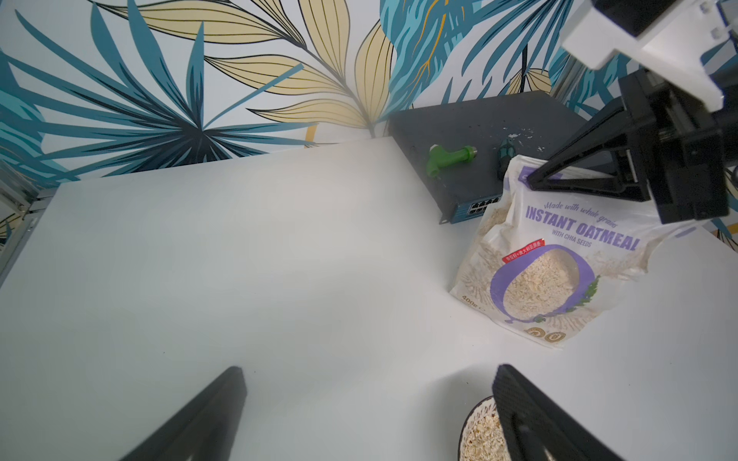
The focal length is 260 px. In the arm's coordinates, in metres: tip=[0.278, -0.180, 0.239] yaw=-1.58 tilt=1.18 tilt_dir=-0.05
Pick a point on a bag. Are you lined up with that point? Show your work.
Bag: at (559, 247)
Where the gripper would land if it went straight down: (348, 434)
Error right in the picture ≈ 0.195 m
Error up in the picture ≈ 0.127 m
Picture right, in the arm's axes = (cos(yaw), sin(yaw)) = (cos(-1.58), sin(-1.58)) = (-0.009, -1.000)
Picture up, in the arm's axes = (-sin(yaw), cos(yaw)) = (1.000, -0.009)
Move = error right · picture right + error up · picture up = 0.195 · (-0.009, -1.000) + 0.127 · (1.000, -0.009) = (0.125, -0.196) m
New position = tip + move = (0.278, -0.180) + (0.125, -0.196) = (0.403, -0.376) m
Length of the move = √(0.125² + (-0.196)²) = 0.232 m
Lined up (within 0.02 m)? 0.232 ≥ 0.02, so no
